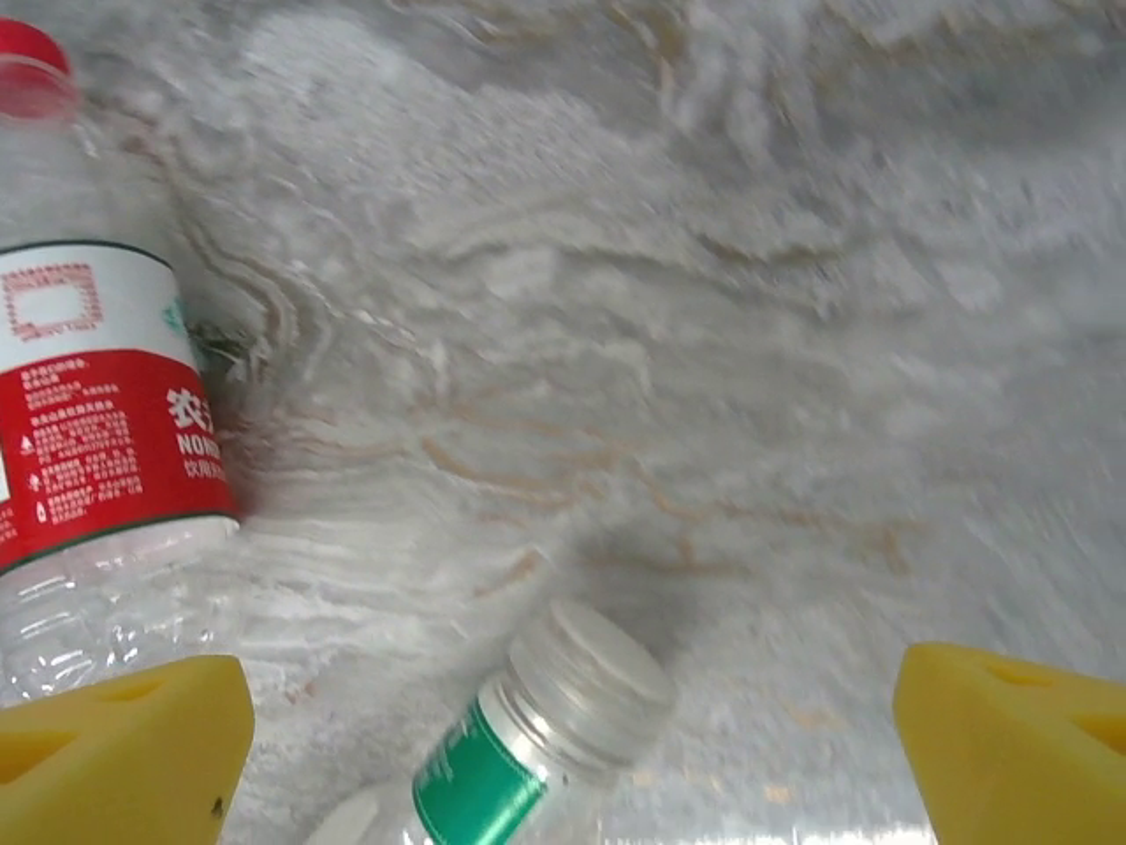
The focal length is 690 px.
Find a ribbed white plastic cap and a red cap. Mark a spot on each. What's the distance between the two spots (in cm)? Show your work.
Ribbed white plastic cap: at (592, 682), depth ≈ 15.2 cm
Red cap: at (37, 87), depth ≈ 24.4 cm
Gap in the image plane ≈ 26.4 cm
Depth gap = 24.4 − 15.2 = 9.2 cm
Distance = √(gap in the image plane² + depth gap²) = √(26.4² + 9.2²) = 28.0 cm
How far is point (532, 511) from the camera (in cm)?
20.4
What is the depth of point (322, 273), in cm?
23.5
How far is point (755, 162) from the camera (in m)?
0.197
